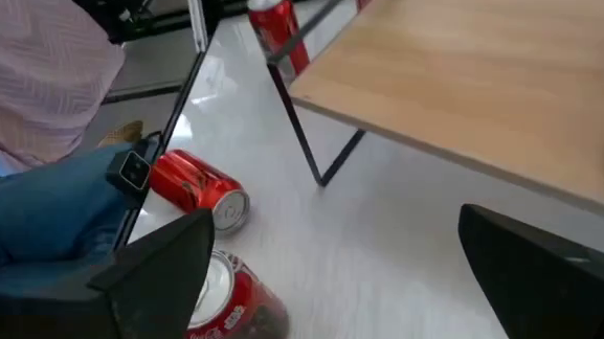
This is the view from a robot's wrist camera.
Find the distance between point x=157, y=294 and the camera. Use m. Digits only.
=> 0.072
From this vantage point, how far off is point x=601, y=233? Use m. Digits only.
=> 0.295
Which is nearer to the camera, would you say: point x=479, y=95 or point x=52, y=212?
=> point x=479, y=95
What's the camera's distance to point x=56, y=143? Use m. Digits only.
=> 1.979
